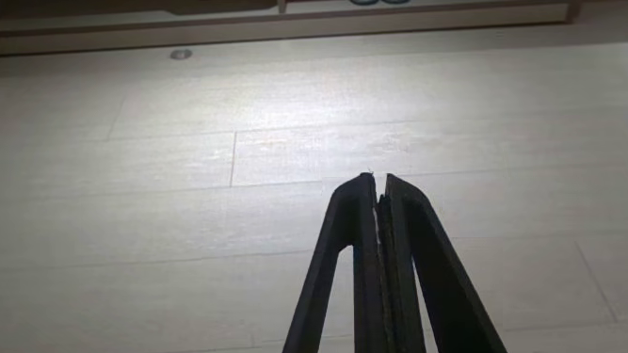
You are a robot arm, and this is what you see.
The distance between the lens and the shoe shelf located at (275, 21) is 1.70 m.
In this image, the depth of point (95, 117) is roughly 1.45 m.
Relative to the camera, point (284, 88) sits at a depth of 1.52 m.
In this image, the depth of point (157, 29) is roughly 1.70 m.
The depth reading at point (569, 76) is 1.51 m.
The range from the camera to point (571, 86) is 1.47 m.
